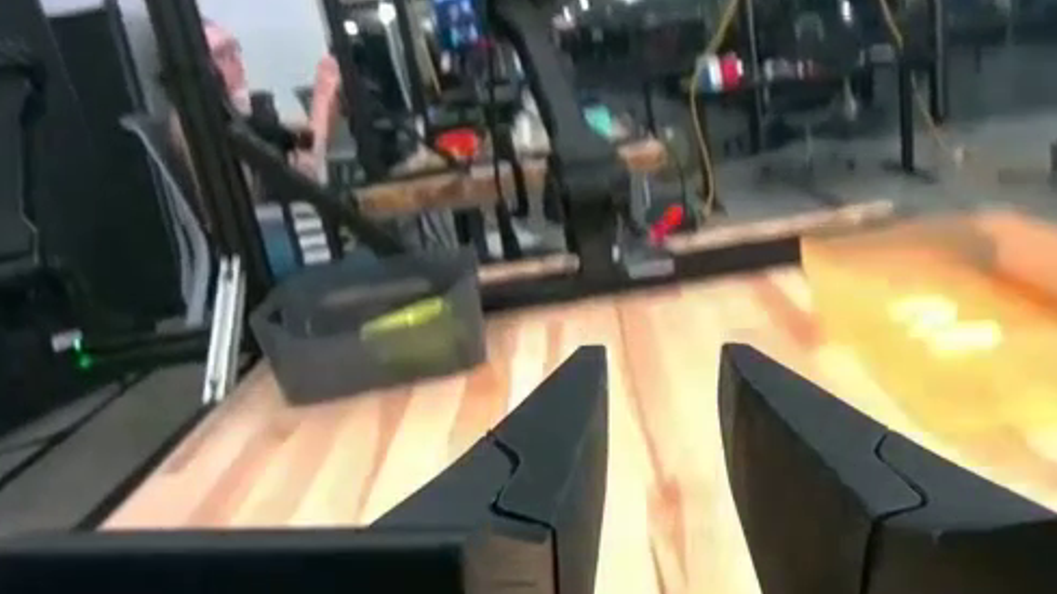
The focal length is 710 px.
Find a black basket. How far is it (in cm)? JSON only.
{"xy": [364, 303], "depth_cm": 68.9}
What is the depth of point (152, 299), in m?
3.30
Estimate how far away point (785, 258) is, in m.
0.78
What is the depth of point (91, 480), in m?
2.24
